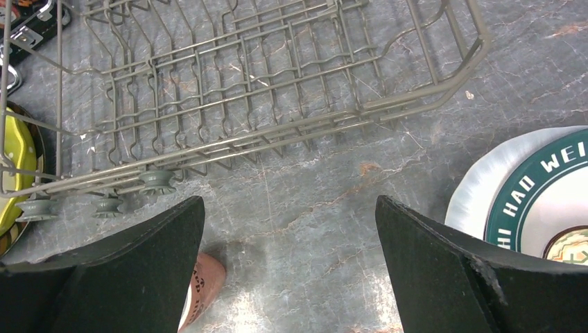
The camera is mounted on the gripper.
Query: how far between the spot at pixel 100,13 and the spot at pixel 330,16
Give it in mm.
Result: 323
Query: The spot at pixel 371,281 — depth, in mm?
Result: 280
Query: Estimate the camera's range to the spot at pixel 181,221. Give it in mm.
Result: 118
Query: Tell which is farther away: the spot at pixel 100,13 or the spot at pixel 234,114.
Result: spot at pixel 100,13
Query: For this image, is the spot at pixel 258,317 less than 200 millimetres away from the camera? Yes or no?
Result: No.
